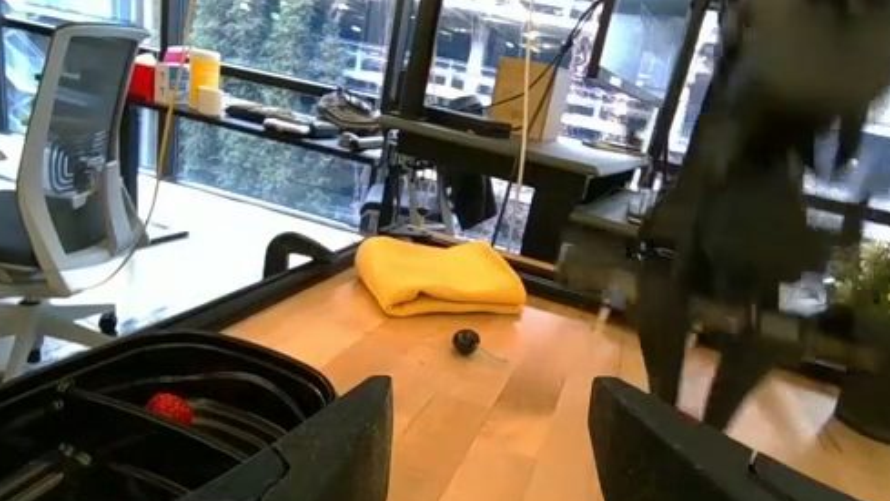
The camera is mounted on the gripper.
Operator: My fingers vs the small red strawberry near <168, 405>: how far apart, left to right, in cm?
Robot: 17.7 centimetres left
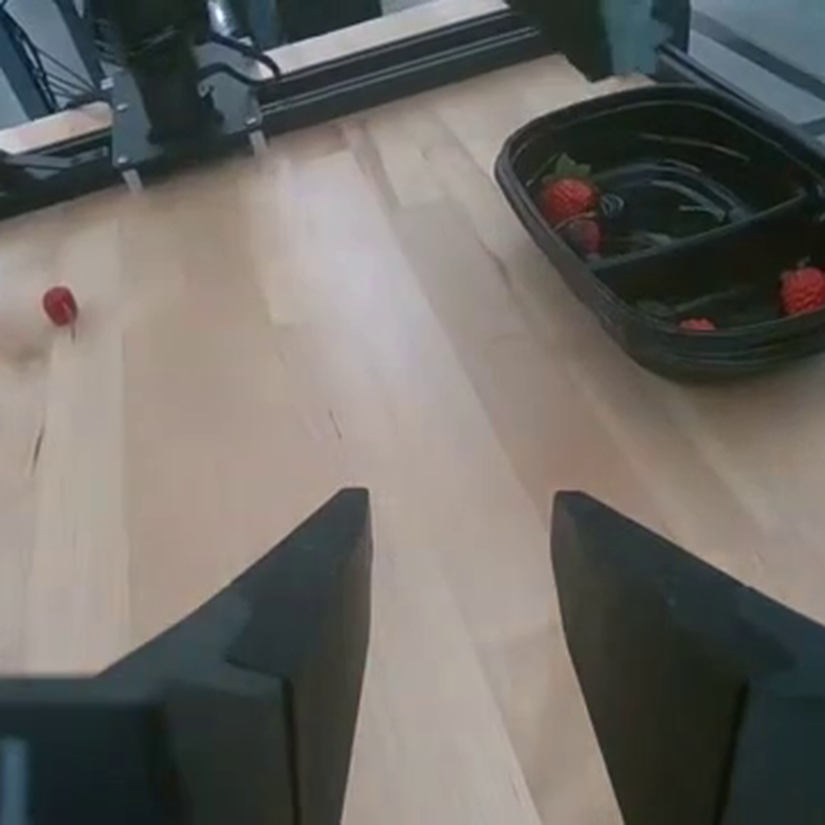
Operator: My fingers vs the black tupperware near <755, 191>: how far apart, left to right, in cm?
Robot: 19.2 centimetres right
